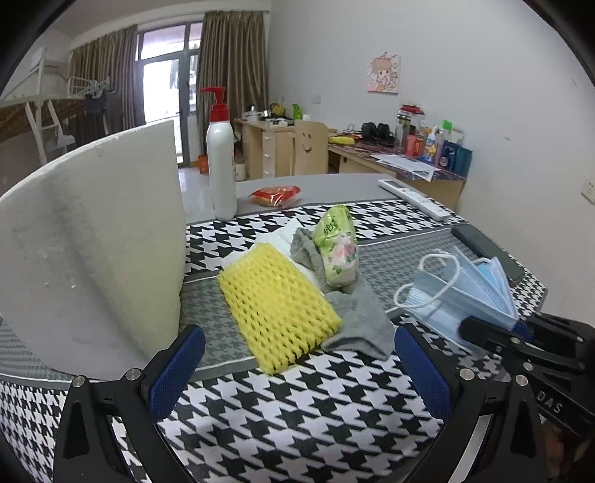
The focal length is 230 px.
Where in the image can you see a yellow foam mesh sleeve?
(277, 305)

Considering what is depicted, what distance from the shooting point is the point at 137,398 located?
0.161ft

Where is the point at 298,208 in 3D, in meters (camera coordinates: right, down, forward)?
(-0.001, -0.082, 0.370)

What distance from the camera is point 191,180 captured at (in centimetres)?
269.3

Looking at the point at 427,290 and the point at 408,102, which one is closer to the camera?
the point at 427,290

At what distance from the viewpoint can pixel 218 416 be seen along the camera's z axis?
121 millimetres

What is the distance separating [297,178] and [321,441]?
19.14 inches

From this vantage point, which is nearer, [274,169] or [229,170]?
[229,170]

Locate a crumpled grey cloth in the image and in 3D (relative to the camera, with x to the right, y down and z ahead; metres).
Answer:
[357, 320], at (0.047, 0.049, 0.175)

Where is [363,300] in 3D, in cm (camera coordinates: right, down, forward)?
(5.7, 3.7, 19.3)

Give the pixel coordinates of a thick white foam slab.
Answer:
[93, 238]

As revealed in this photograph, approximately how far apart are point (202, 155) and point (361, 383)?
12.365 feet

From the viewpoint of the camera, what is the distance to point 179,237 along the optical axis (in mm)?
207

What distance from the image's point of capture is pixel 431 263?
0.26 m

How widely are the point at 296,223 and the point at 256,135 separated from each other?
2.41 metres

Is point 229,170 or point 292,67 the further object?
point 292,67

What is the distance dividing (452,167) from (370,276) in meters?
1.04

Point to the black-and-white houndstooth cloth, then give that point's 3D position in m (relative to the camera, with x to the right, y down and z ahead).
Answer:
[298, 416], at (-0.001, 0.106, 0.127)

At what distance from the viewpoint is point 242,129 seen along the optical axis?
2604 mm

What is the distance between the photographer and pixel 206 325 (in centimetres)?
18.2

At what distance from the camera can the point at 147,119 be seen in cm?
250.1
